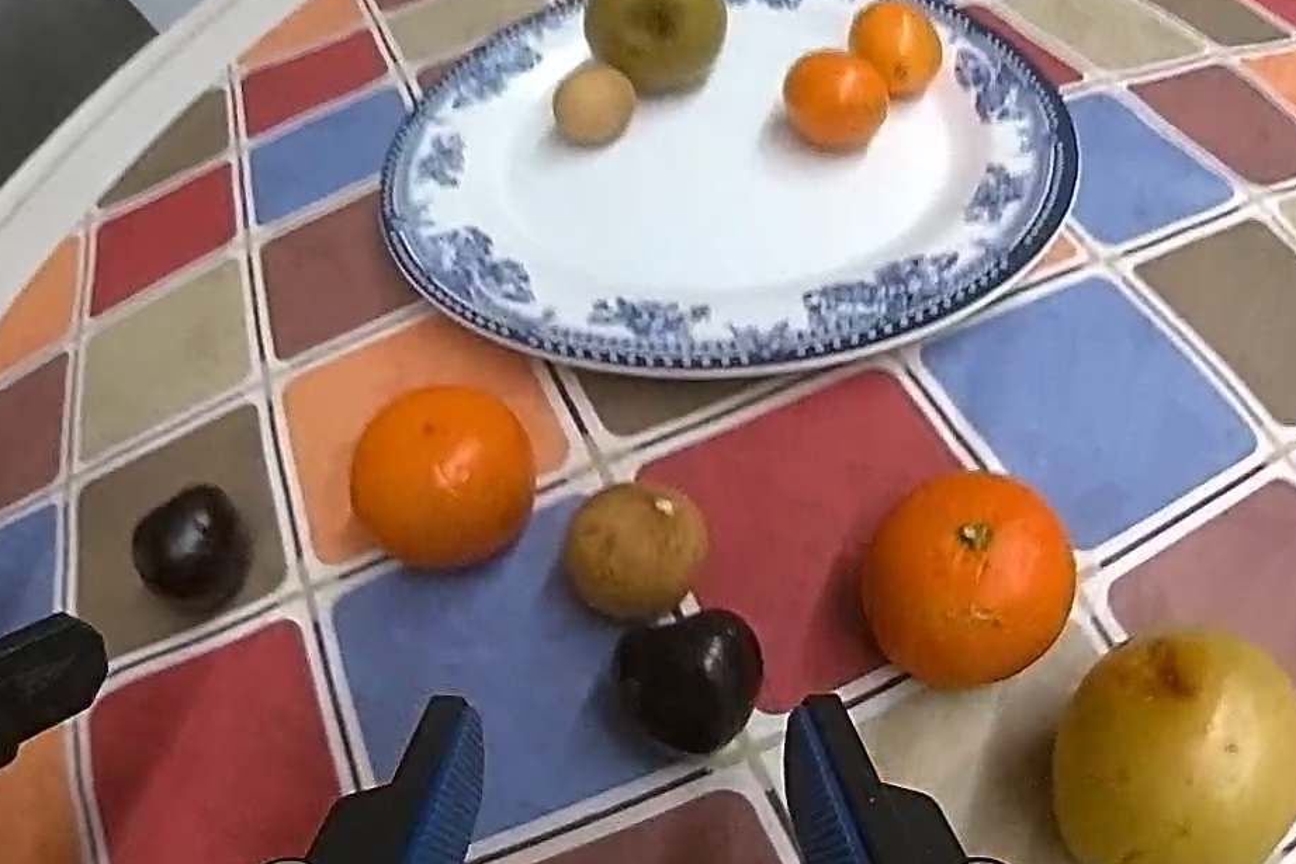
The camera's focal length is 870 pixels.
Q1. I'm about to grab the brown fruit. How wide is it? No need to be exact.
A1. Edge to edge, the brown fruit spans 1 inch.

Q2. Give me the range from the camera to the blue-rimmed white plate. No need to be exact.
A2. The z-distance from the camera to the blue-rimmed white plate is 8 inches.

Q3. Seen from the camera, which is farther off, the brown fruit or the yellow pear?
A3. From the camera's viewpoint, the farther of the brown fruit and the yellow pear is the brown fruit.

